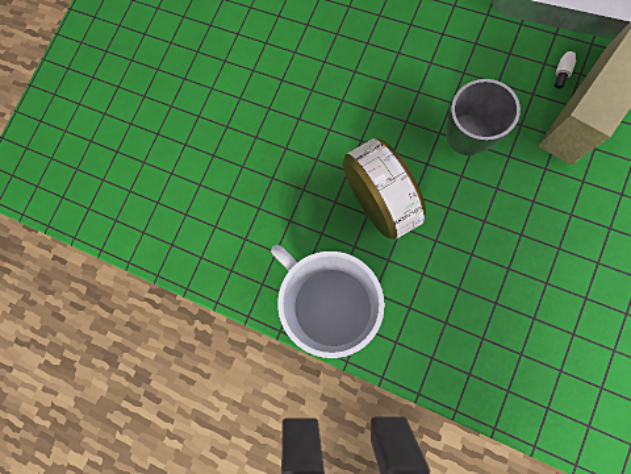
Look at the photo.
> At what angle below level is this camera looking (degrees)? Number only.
79
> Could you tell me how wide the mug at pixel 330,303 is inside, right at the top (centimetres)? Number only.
7.4
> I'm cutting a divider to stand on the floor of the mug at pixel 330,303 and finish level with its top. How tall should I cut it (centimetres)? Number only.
7.4
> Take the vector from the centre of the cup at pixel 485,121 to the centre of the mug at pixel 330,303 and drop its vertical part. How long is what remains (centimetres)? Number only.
21.0
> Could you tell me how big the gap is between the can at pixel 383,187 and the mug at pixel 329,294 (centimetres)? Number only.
3.7
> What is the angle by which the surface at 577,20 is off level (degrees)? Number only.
90
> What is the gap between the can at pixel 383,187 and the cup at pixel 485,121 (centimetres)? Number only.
6.1
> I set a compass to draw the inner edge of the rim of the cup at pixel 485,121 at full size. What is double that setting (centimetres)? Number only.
5.0
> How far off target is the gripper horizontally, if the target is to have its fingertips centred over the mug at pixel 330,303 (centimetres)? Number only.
4.4
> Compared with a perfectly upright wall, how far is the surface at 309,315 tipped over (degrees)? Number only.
90
